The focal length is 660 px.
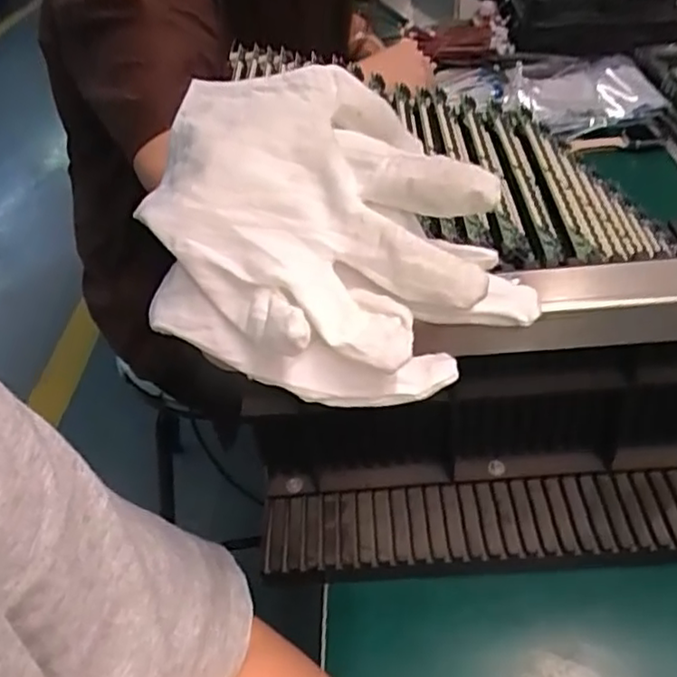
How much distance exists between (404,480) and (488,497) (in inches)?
1.88

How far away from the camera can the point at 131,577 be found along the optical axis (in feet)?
0.794

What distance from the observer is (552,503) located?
0.364 metres

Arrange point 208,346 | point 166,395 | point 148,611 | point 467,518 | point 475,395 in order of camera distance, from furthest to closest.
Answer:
1. point 166,395
2. point 467,518
3. point 475,395
4. point 208,346
5. point 148,611

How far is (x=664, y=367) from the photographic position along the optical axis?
32.2 cm

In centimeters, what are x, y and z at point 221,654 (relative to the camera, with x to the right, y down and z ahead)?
(-4.8, 13.0, 26.9)

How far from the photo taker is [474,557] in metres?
0.345

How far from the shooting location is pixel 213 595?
0.914 feet

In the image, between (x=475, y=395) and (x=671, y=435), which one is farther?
(x=671, y=435)

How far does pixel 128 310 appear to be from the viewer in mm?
740

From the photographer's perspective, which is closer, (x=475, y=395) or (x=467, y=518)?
(x=475, y=395)

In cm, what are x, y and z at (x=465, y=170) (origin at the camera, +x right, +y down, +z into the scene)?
(4.7, -6.2, 24.4)

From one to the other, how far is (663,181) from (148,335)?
58.3 centimetres

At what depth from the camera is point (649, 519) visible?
13.81 inches

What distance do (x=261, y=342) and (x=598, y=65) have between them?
2.451 feet

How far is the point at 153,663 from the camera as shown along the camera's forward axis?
0.770ft

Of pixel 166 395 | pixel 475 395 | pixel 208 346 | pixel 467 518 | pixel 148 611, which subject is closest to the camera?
pixel 148 611

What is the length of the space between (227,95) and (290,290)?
11.5 centimetres

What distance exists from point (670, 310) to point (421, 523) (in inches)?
6.78

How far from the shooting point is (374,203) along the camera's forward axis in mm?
262

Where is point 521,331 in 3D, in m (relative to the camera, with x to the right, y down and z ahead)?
(0.075, -0.003, 0.267)

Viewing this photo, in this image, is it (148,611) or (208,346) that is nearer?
(148,611)

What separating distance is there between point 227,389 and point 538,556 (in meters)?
0.451
